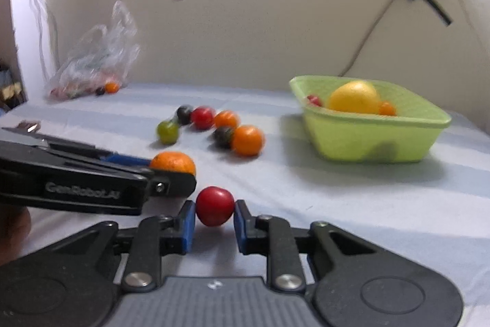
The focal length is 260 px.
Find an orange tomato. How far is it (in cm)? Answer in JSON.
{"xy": [248, 140], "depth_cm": 23.9}
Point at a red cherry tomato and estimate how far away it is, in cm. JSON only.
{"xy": [214, 201], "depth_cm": 13.5}
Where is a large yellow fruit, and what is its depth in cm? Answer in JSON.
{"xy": [357, 96], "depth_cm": 23.4}
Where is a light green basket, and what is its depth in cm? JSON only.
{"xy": [342, 137], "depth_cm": 20.3}
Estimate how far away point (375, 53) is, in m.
0.395
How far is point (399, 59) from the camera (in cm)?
37.6
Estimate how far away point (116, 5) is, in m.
0.558
